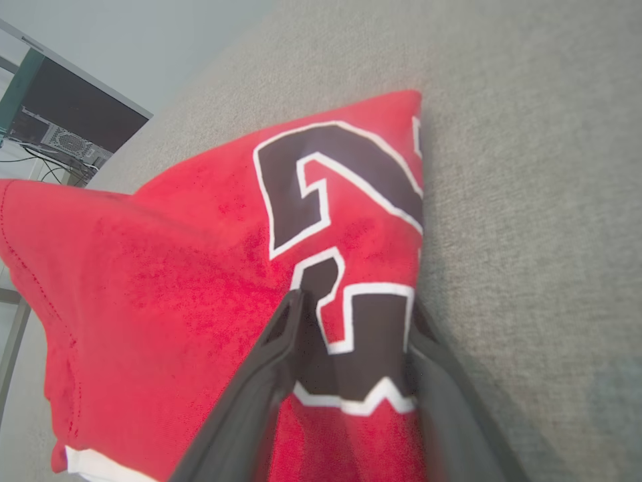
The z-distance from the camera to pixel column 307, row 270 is 4.0 in.
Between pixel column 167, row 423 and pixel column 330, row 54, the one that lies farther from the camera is pixel column 330, row 54.
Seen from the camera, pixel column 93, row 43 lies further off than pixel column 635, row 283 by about 22.9 in.
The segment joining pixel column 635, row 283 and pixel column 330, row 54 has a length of 6.5 in.
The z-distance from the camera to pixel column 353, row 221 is 3.7 in.
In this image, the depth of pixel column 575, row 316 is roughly 2.6 in.
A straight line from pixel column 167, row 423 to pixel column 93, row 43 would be 29.8 in long.
